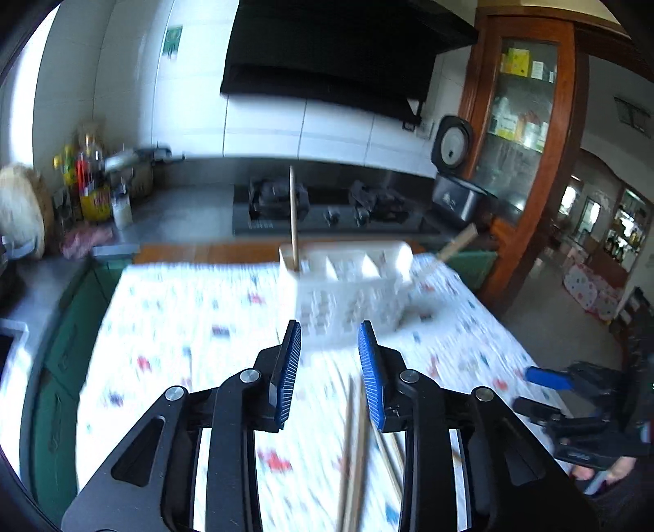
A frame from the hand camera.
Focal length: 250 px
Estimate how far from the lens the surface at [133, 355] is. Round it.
~27 centimeters

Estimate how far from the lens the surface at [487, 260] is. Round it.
~99 centimeters

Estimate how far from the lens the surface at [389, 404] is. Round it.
~6 centimeters

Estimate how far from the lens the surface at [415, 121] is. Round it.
~103 centimeters

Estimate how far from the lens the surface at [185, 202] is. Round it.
~76 centimeters

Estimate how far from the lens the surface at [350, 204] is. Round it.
~99 centimeters

